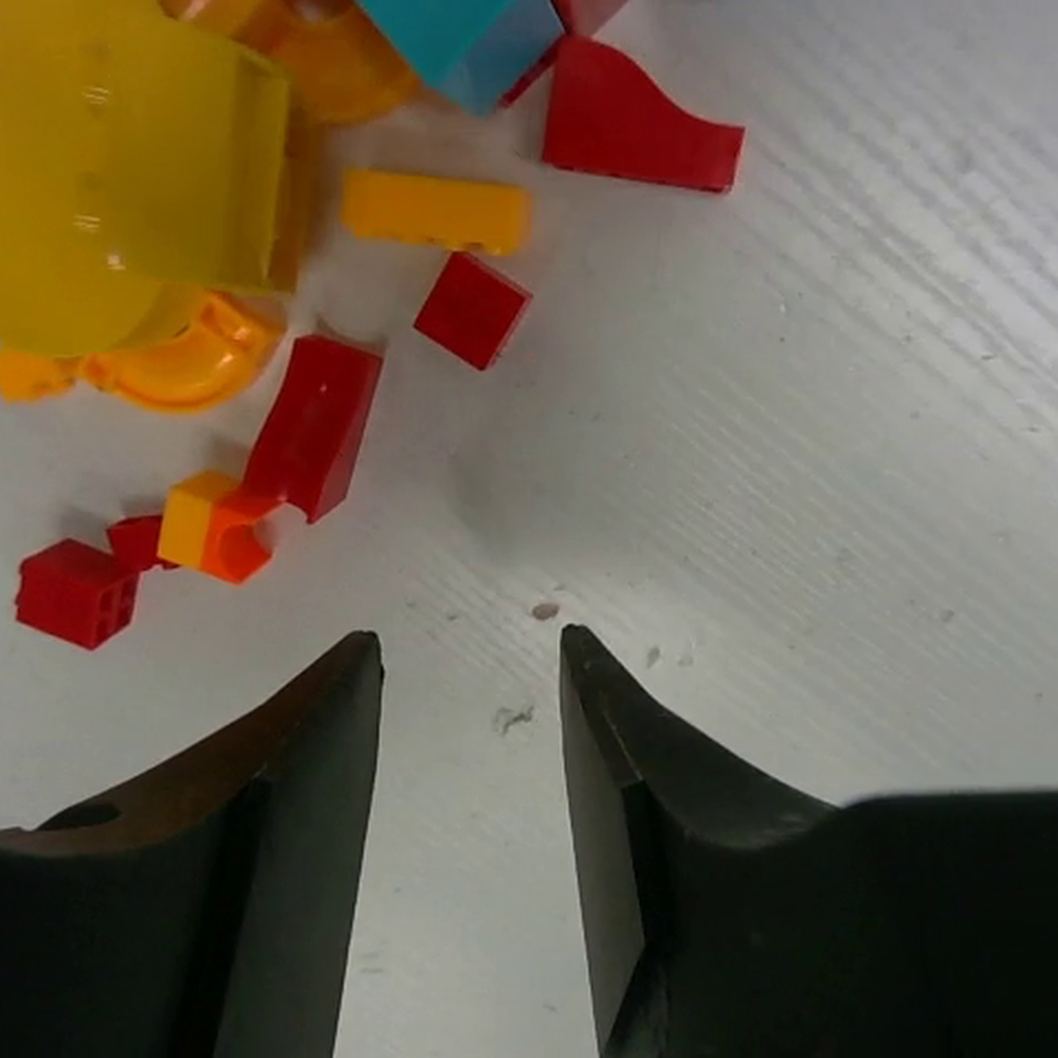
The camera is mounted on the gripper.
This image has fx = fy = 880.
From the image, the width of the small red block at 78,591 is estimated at 2.5 cm.
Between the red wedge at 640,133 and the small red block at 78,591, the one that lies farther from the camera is the small red block.
